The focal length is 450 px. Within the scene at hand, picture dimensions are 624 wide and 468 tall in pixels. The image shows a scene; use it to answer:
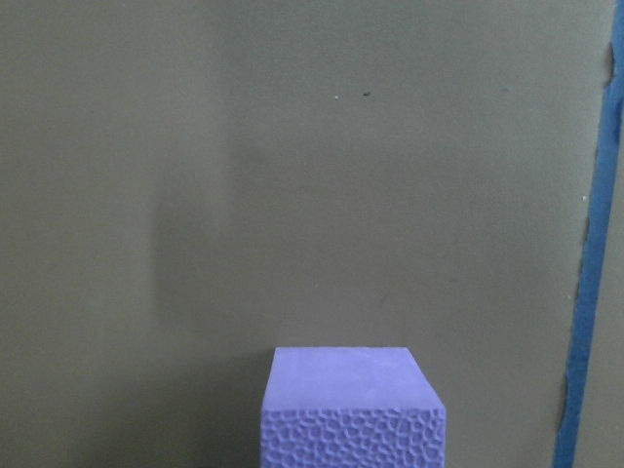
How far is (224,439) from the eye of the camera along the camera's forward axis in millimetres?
210

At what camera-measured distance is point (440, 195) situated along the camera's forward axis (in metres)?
0.202

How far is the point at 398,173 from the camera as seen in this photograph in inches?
7.91

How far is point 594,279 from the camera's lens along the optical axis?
0.207 m

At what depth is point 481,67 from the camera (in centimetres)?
19.7

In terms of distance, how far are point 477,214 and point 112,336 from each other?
0.174m

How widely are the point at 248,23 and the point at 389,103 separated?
0.230ft

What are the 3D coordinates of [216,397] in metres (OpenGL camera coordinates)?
(-0.045, -0.076, -0.209)

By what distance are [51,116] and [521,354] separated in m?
0.237

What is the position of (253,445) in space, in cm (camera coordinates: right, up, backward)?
(-2.8, -9.9, -21.1)

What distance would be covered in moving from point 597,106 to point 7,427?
0.306 metres

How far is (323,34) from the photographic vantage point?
195 mm

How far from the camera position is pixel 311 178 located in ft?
0.658

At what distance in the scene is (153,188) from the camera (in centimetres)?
20.0

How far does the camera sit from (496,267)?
0.205 metres

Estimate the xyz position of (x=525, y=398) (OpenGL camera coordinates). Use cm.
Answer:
(9.9, -7.8, -21.1)

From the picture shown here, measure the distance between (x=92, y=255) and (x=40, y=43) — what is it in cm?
9.4

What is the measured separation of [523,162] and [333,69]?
94mm
